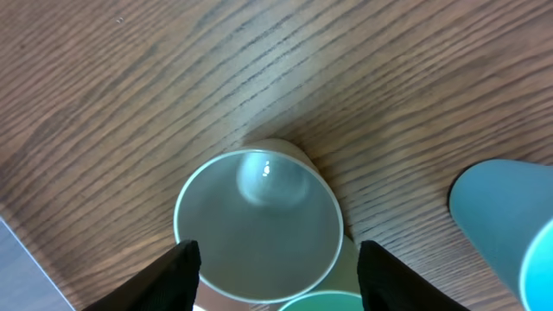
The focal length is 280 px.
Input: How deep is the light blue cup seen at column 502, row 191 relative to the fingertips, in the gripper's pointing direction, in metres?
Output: About 0.06 metres.
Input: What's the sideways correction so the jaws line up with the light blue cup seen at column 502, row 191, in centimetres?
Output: Probably 12 centimetres to the right.
